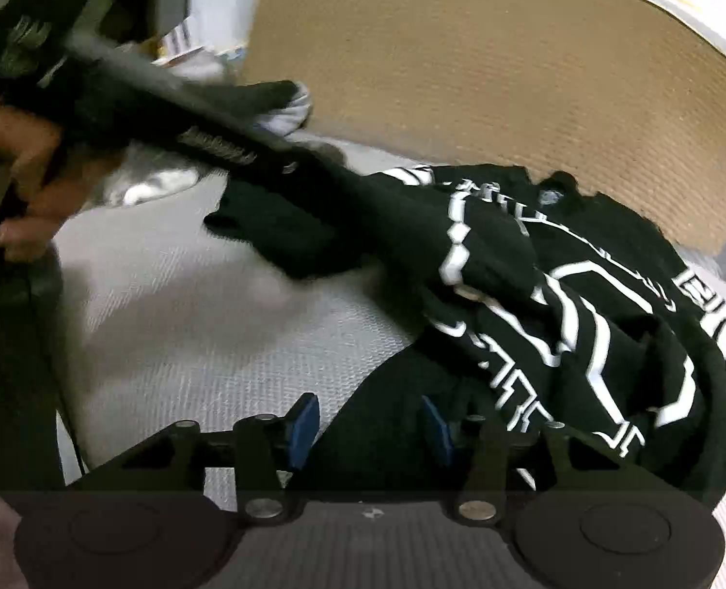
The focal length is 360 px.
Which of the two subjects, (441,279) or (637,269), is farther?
(637,269)

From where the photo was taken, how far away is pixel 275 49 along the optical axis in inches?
24.55

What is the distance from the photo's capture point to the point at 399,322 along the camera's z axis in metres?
0.25

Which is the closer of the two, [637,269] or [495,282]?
[495,282]

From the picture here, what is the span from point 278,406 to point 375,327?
0.277 ft

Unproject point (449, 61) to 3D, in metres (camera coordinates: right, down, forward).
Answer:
(0.137, -0.383, 0.486)

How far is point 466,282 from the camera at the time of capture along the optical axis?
0.559 ft

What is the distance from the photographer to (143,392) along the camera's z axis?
0.20m

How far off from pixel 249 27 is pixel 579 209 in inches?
30.23

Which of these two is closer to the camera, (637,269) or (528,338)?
(528,338)

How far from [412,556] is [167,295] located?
275mm

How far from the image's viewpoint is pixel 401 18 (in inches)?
19.16

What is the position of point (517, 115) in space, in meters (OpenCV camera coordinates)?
(0.235, -0.280, 0.469)

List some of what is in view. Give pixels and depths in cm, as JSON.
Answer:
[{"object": "jersey", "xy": [538, 285], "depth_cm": 18.0}]

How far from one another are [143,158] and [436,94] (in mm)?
451

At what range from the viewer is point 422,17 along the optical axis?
18.52 inches

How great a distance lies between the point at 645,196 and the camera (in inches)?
15.86

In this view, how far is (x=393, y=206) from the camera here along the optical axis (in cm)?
16.6
